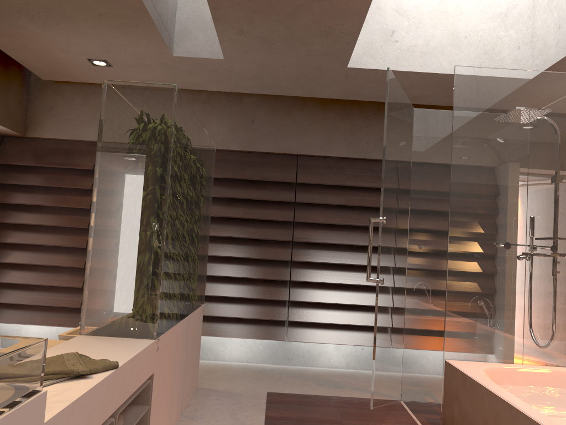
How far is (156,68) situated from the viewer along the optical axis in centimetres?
412

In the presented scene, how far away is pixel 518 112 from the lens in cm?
287

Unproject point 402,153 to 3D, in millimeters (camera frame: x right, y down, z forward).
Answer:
(826, -408, 3400)

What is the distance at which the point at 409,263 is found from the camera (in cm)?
368

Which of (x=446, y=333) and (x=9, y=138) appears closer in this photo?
(x=446, y=333)

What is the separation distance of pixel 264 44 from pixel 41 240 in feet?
9.48

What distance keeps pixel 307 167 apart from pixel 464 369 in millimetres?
2729

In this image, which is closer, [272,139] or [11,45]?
[11,45]

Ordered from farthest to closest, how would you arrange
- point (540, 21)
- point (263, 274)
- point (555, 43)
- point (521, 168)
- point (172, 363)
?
point (263, 274) → point (540, 21) → point (555, 43) → point (521, 168) → point (172, 363)

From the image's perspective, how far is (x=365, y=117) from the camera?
4.87 meters

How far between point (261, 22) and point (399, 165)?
1.31 m

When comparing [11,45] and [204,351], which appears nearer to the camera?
[11,45]

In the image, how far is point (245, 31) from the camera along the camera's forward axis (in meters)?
3.30

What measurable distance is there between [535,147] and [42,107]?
14.4 feet

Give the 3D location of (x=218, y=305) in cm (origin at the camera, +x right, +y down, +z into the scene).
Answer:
(-62, 89, 470)

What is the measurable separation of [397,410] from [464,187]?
1.62 meters

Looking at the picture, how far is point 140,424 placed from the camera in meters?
2.21

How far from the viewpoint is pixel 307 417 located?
312 centimetres

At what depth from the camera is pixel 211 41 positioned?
3827 millimetres

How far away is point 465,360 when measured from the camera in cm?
276

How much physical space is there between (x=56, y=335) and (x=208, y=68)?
2.96 m

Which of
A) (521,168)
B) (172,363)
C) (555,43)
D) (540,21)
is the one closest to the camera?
(172,363)

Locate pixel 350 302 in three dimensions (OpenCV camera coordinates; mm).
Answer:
(639, 855, 4664)
